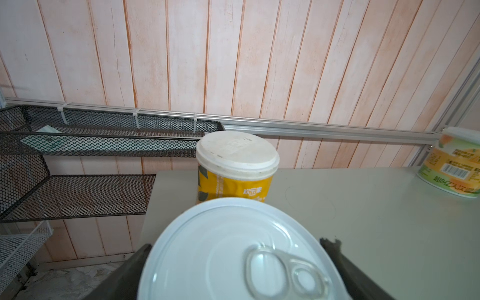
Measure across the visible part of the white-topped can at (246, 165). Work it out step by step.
Physical size ≈ 5.7 cm
Edge pixels: (198, 166), (278, 165)
Size in the image = sqrt((278 - 198)^2 + (166 - 165)^2) = 80 px
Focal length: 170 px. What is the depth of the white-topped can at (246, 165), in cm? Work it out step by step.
Distance = focal length * physical size / size in the image = 170 * 5.7 / 80 = 12.1 cm
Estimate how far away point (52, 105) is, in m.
0.285
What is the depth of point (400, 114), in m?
0.519
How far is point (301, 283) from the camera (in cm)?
6.6
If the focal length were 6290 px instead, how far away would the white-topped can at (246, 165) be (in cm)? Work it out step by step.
Distance = focal length * physical size / size in the image = 6290 * 5.7 / 80 = 448.2 cm
